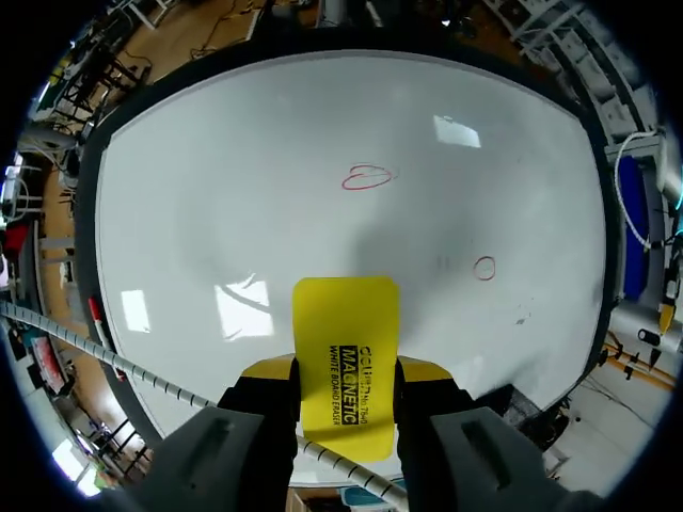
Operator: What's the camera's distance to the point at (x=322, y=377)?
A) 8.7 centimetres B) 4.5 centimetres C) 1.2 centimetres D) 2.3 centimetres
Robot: A)
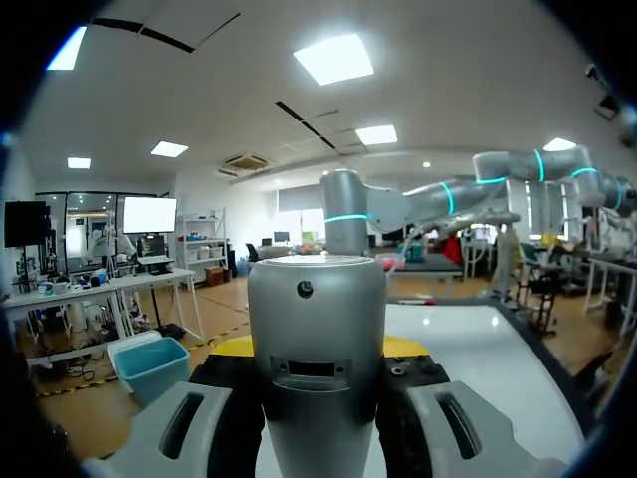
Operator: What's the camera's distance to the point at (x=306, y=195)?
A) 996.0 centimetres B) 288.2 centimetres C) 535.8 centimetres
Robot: C)
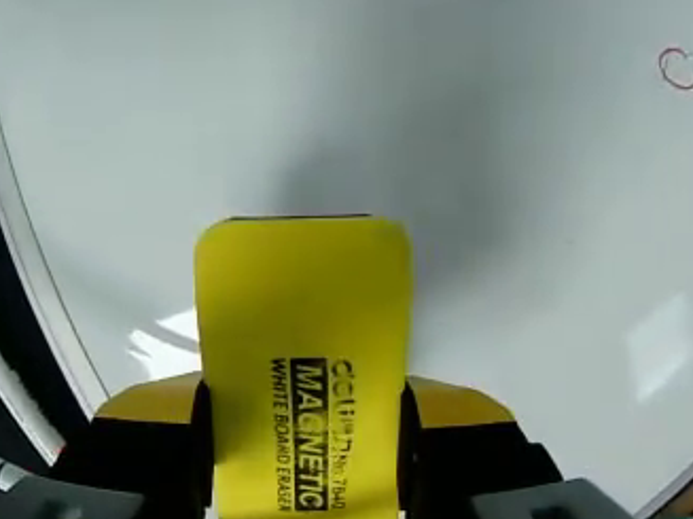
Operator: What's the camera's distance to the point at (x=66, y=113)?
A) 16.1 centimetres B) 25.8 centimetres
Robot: A)
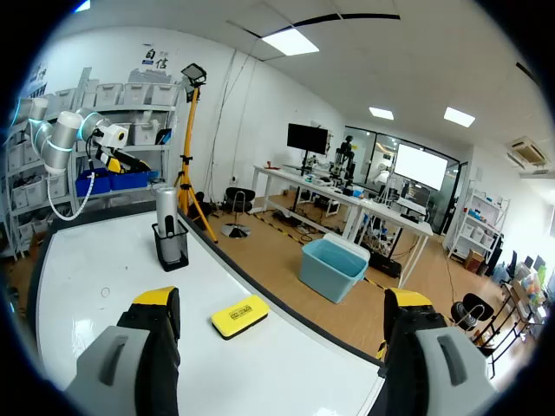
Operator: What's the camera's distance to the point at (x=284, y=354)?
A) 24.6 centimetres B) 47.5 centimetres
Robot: A)
